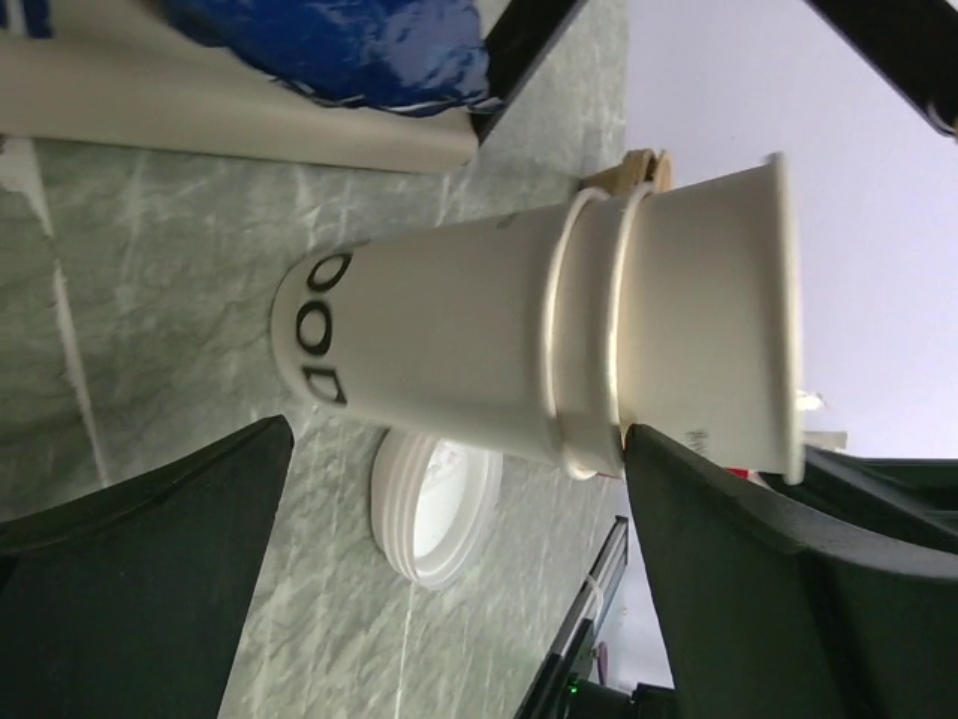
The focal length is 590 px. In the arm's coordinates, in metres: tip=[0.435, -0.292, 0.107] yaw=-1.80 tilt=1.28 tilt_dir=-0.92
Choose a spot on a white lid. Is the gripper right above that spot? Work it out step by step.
White lid: at (434, 483)
Spot straight below the gripper: (209, 408)
Gap right in the picture ≈ 0.119 m
Gap up in the picture ≈ -0.049 m
Picture right, in the arm's axes = (cos(yaw), sin(yaw)) = (cos(-1.80), sin(-1.80)) = (-0.227, -0.974)
Picture up, in the arm's axes = (-sin(yaw), cos(yaw)) = (0.974, -0.227)
Move = gap right · picture right + gap up · picture up = 0.119 · (-0.227, -0.974) + (-0.049) · (0.974, -0.227) = (-0.075, -0.105) m
Target = tip + move = (0.435, -0.292) + (-0.075, -0.105) = (0.360, -0.397) m
Distance to move = √((-0.075)² + (-0.105)²) = 0.129 m
Lined up (within 0.02 m)? 0.129 ≥ 0.02, so no
